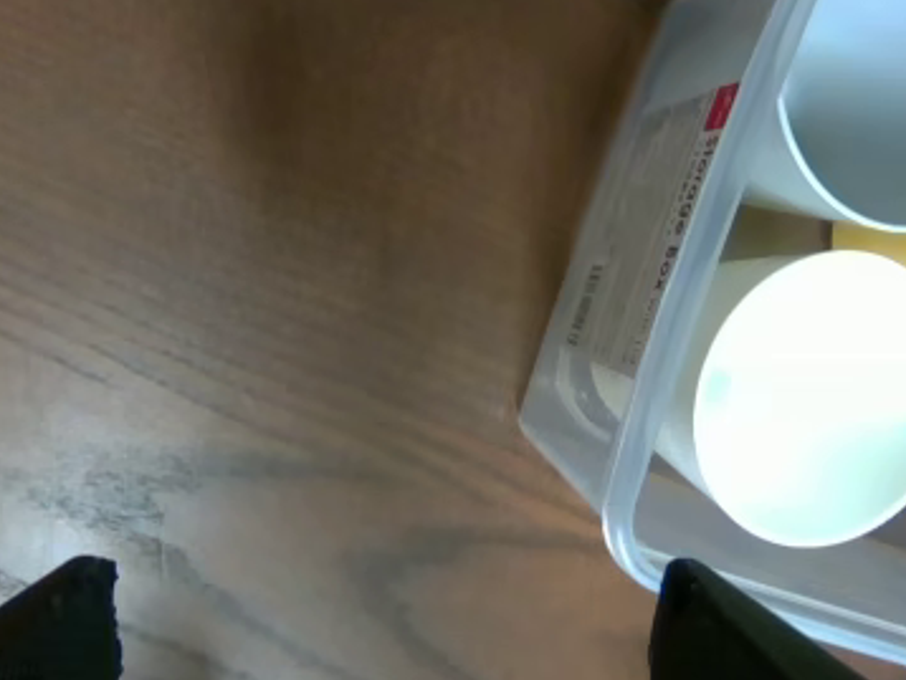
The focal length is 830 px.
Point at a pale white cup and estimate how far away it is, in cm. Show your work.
Location: (813, 403)
Opposite edges: (768, 540), (866, 253)
Size in the image = √((866 − 768)² + (540 − 253)²) = 303 px
Real size ≈ 7.7 cm
Depth = focal length × real size / size in the image = 830 × 7.7 / 303 = 21.1 cm
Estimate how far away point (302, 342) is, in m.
0.272
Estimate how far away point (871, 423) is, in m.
0.216
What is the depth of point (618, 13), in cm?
27.8
